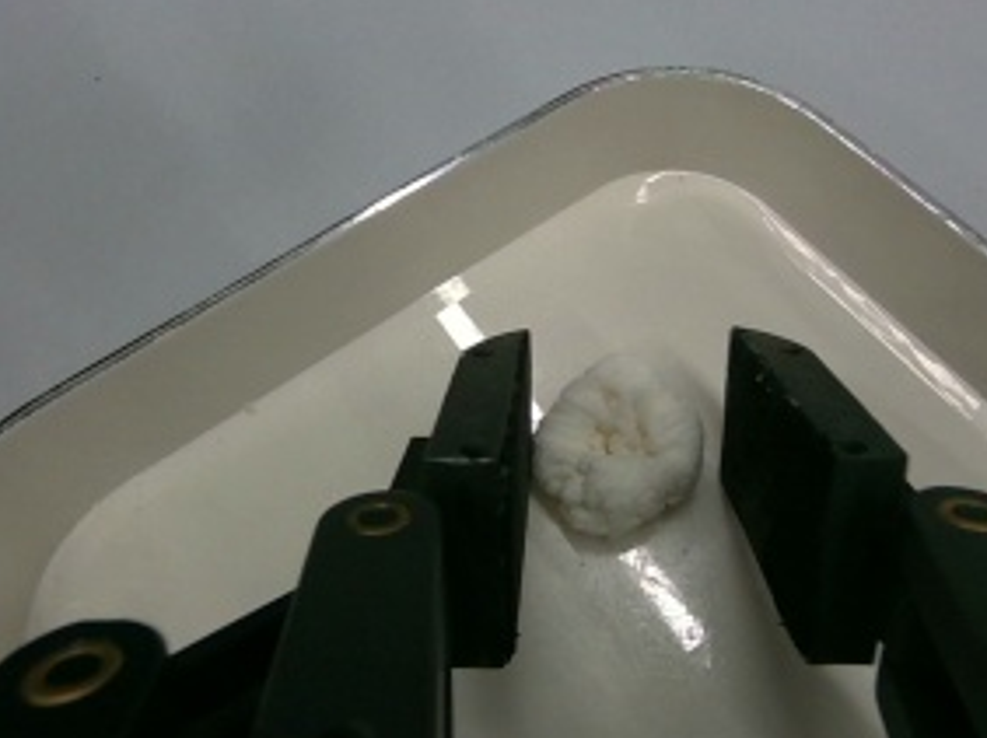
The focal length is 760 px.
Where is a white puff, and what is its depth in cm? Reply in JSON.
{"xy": [621, 431], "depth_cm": 10.2}
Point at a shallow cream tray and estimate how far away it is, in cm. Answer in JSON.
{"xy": [673, 211], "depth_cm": 13.5}
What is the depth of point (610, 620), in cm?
10.2
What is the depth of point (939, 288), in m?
0.115
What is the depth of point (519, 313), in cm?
12.6
